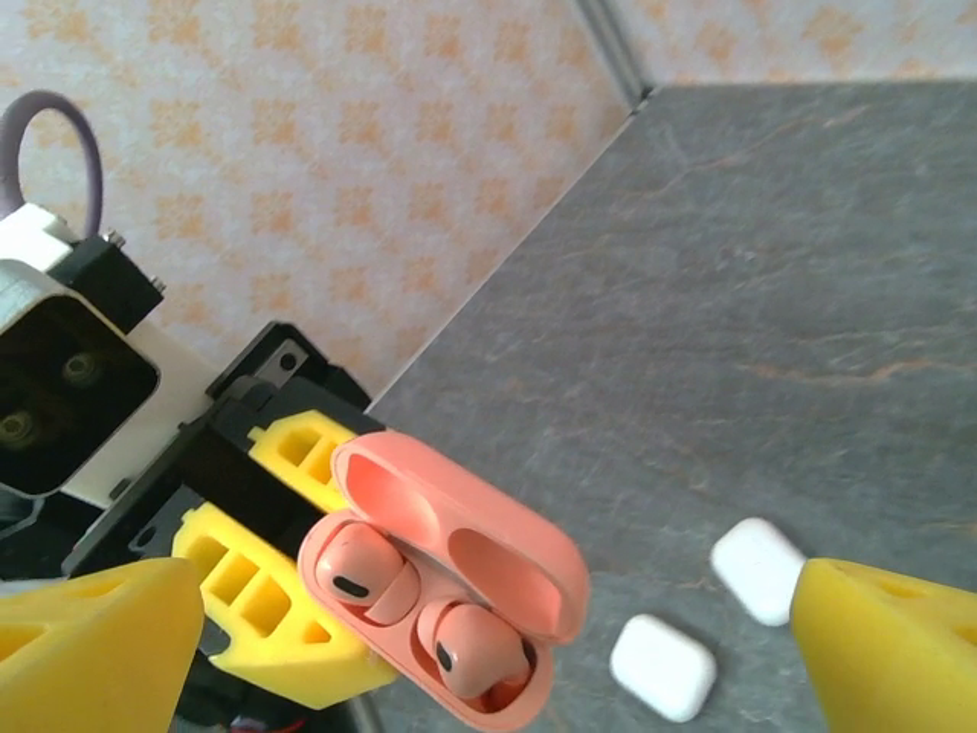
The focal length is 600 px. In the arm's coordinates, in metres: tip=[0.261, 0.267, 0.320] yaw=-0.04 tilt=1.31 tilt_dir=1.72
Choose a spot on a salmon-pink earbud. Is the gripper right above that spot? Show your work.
Salmon-pink earbud: at (480, 652)
Where the gripper would land: (561, 628)
Error right in the image ≈ -0.017 m
Error up in the image ≈ -0.001 m
Image right, in the arm's axes = (cos(yaw), sin(yaw)) = (cos(-0.04), sin(-0.04)) = (0.999, -0.040)
Image up, in the arm's axes = (-sin(yaw), cos(yaw)) = (0.040, 0.999)
Move = error right × image right + error up × image up = -0.017 × (0.999, -0.040) + (-0.001) × (0.040, 0.999) = (-0.017, 0.000) m
New position = tip + move = (0.261, 0.267) + (-0.017, 0.000) = (0.244, 0.267) m
Distance to move = √((-0.017)² + 0.000²) = 0.017 m
Lined up (within 0.02 m)? 0.017 < 0.02, so yes
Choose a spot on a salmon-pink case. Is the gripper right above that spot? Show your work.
Salmon-pink case: at (480, 548)
Where the gripper would land: (561, 628)
Error right in the image ≈ -0.011 m
Error up in the image ≈ 0.015 m
Image right, in the arm's axes = (cos(yaw), sin(yaw)) = (cos(-0.04), sin(-0.04)) = (0.999, -0.040)
Image up, in the arm's axes = (-sin(yaw), cos(yaw)) = (0.040, 0.999)
Move = error right × image right + error up × image up = -0.011 × (0.999, -0.040) + 0.015 × (0.040, 0.999) = (-0.010, 0.015) m
New position = tip + move = (0.261, 0.267) + (-0.010, 0.015) = (0.251, 0.282) m
Distance to move = √((-0.010)² + 0.015²) = 0.018 m
Lined up (within 0.02 m)? 0.018 < 0.02, so yes
